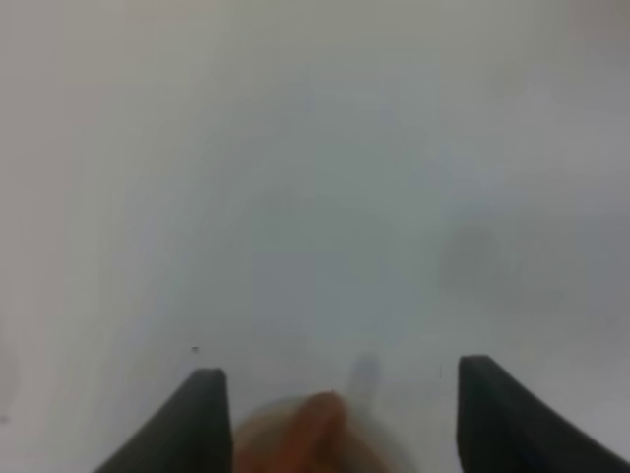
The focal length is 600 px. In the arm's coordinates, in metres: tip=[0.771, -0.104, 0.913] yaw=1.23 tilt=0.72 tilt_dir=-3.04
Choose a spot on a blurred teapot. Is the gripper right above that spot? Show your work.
Blurred teapot: pixel (315, 439)
Spot straight below the gripper: (432, 385)
Offset right in the image ≈ -0.054 m
Offset up in the image ≈ -0.023 m
Image right, in the arm's axes = (cos(yaw), sin(yaw)) = (cos(1.23), sin(1.23)) = (0.334, 0.942)
Image up, in the arm's axes = (-sin(yaw), cos(yaw)) = (-0.942, 0.334)
Move = offset right × image right + offset up × image up = -0.054 × (0.334, 0.942) + (-0.023) × (-0.942, 0.334) = (0.004, -0.059) m
Goal = tip + move = (0.771, -0.104) + (0.004, -0.059) = (0.775, -0.163) m
Length of the move = √(0.004² + (-0.059)²) = 0.059 m
Lined up (within 0.02 m)? 0.059 ≥ 0.02, so no
